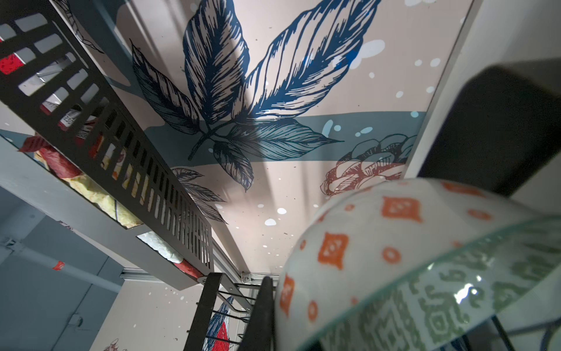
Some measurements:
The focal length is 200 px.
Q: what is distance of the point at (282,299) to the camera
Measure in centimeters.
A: I'd say 6.8 cm.
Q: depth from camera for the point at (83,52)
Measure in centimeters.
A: Somewhere near 20.1 cm.
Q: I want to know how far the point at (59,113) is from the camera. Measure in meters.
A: It's roughly 0.154 m from the lens.
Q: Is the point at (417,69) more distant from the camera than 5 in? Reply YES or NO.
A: YES
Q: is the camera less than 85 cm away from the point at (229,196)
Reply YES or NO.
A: YES
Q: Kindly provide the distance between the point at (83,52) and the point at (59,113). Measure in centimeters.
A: Roughly 9.1 cm in a straight line.
